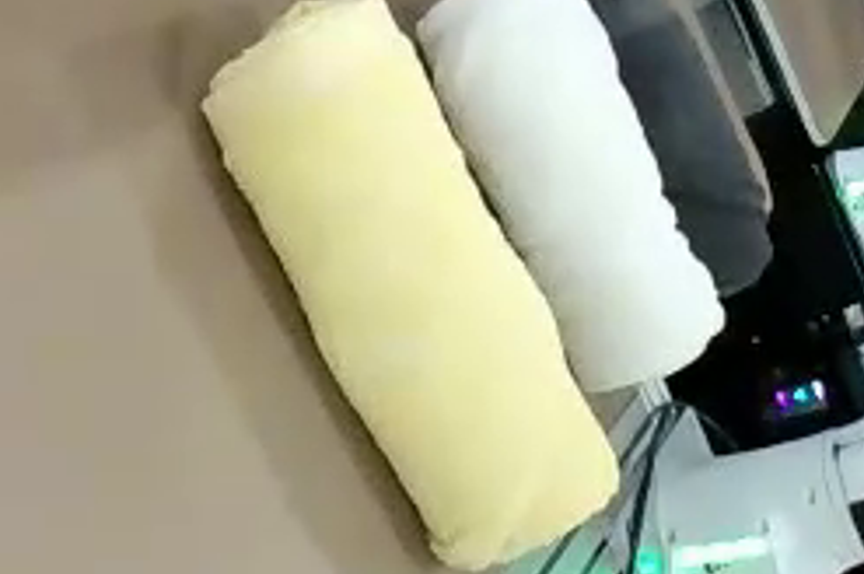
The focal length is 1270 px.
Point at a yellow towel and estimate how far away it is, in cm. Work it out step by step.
Position in the image: (435, 330)
Endpoints: (276, 26), (544, 541)
Apparent size = √((544 - 276)² + (541 - 26)²) = 581 px
Real size ≈ 20.7 cm
Depth = focal length · real size / apparent size = 1270 · 20.7 / 581 = 45.2 cm
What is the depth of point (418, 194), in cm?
43.6
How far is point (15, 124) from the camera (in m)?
0.367
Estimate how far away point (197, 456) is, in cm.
39.6
